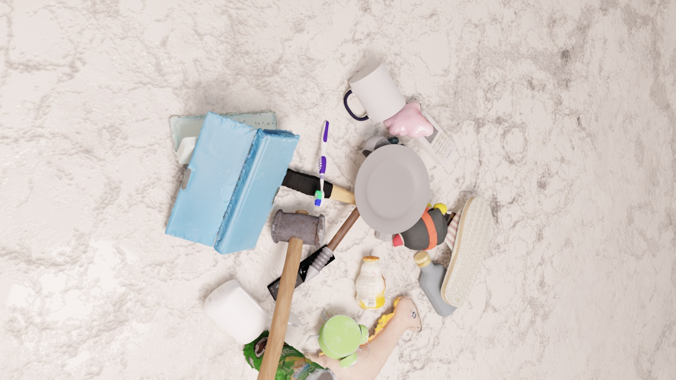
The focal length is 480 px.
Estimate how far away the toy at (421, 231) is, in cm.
105.5
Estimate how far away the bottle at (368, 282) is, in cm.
101.2
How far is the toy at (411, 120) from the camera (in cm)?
103.6
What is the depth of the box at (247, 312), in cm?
86.9
